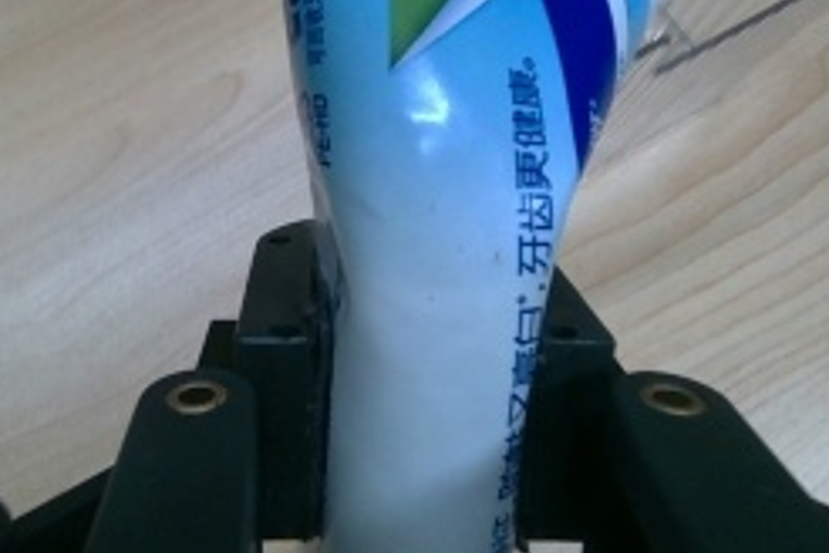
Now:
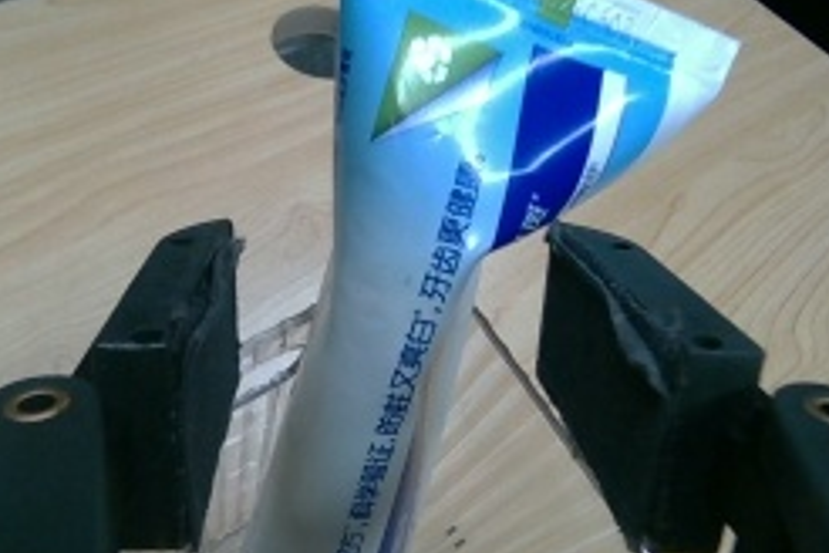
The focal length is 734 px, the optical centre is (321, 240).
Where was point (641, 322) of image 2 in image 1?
on the gripper
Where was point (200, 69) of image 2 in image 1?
out of view
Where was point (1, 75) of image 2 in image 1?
out of view
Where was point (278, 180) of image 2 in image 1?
out of view
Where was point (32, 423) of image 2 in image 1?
on the gripper
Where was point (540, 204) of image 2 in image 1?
on the gripper
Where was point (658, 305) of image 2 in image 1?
on the gripper
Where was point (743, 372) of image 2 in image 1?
on the gripper
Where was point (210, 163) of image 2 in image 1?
out of view
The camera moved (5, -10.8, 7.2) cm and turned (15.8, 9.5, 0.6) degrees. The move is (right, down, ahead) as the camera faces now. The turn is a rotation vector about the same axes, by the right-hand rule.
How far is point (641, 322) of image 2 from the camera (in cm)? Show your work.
In image 1: it moves with the camera, so can't triangulate
Estimated depth ≈ 8.0 cm
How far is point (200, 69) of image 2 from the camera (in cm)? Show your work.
In image 1: out of view, so can't triangulate
Estimated depth ≈ 32.0 cm
